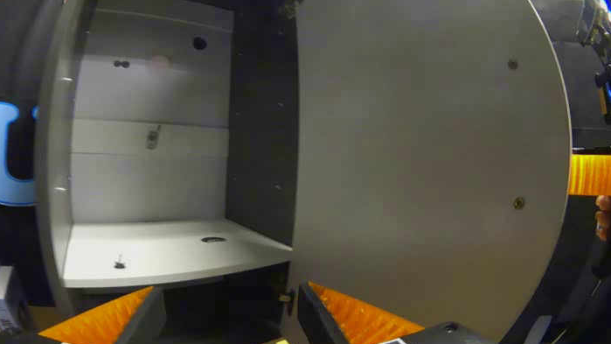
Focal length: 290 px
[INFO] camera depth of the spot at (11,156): 0.389 metres
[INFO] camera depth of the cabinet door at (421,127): 0.285 metres
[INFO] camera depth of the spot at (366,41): 0.324 metres
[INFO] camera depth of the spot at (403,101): 0.299 metres
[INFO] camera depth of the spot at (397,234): 0.308 metres
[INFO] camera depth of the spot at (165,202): 0.542 metres
